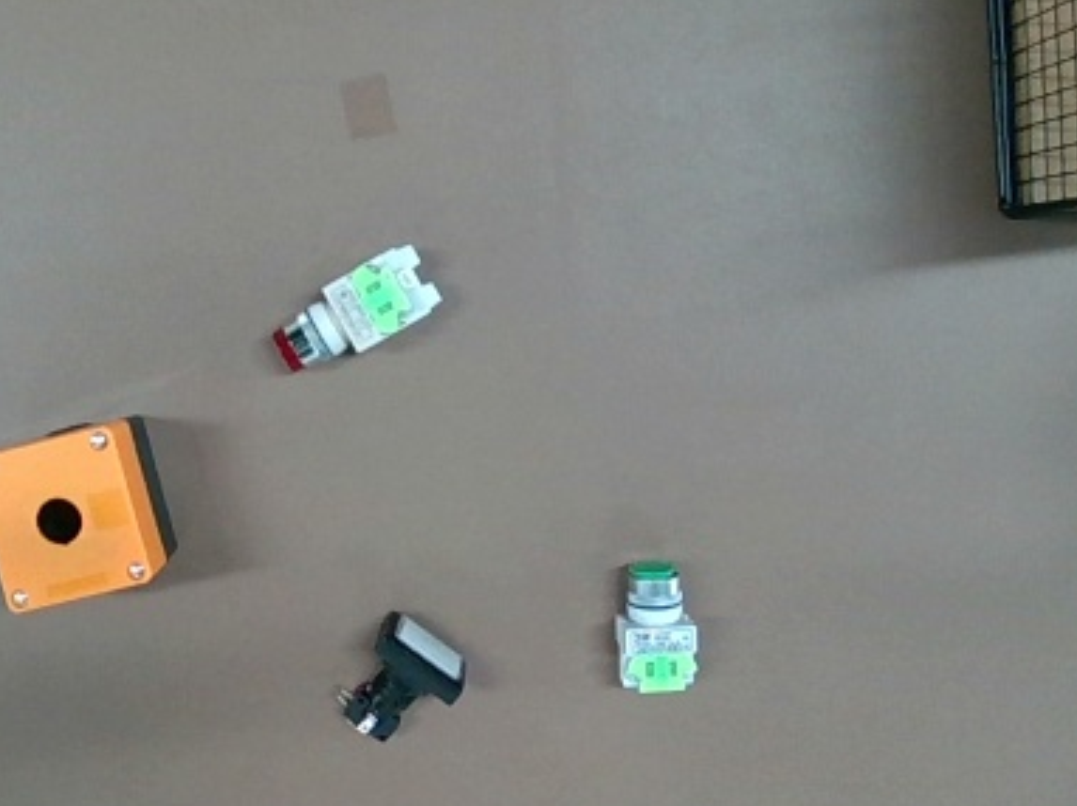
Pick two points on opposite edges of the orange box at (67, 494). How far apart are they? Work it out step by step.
True size ≈ 7.7 cm
Opposite edges: (52, 436), (94, 594)
Size in pixels = √((94 - 52)² + (594 - 436)²) = 163 px
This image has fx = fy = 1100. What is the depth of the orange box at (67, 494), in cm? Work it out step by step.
Distance from the camera = focal length × true size / size in pixels = 1100 × 7.7 / 163 = 52.0 cm
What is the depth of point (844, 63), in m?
0.548
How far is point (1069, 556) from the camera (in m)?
0.582
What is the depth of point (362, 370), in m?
0.567
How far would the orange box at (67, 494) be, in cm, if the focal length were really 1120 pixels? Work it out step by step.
Distance from the camera = focal length × true size / size in pixels = 1120 × 7.7 / 163 = 52.9 cm
